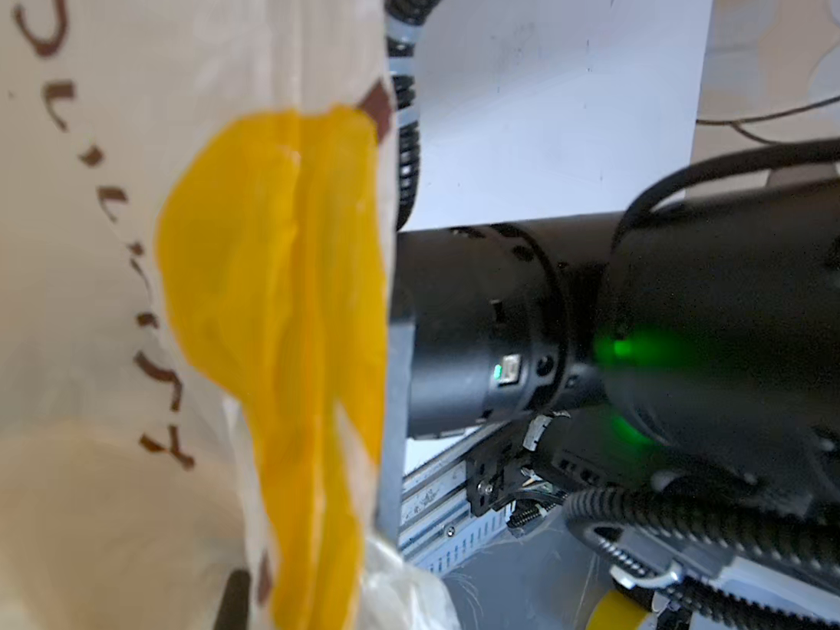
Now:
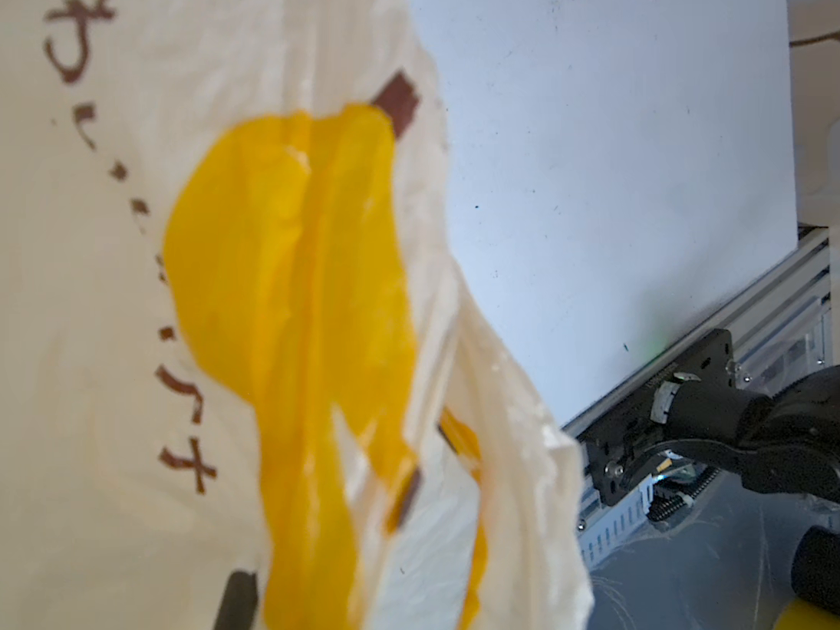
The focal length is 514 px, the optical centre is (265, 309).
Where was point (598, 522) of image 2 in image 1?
[465, 528]
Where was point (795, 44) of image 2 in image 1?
[700, 122]
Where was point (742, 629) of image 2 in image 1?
[568, 613]
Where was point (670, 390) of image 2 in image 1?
[543, 422]
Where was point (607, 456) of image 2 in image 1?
[481, 475]
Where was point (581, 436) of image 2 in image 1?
[462, 456]
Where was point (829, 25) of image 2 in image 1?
[729, 113]
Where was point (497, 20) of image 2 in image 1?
[446, 75]
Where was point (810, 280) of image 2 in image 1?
hidden
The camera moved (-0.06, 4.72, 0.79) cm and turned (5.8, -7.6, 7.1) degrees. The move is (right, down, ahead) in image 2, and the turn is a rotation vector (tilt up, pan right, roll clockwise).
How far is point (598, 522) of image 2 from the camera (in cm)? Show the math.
In image 1: (465, 528)
Lens distortion: small, but non-square pixels can throw off triangulation
Depth by eye ≈ 43.2 cm
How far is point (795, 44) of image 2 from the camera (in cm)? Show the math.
In image 1: (700, 122)
Lens distortion: small, but non-square pixels can throw off triangulation
Depth by eye ≈ 52.1 cm
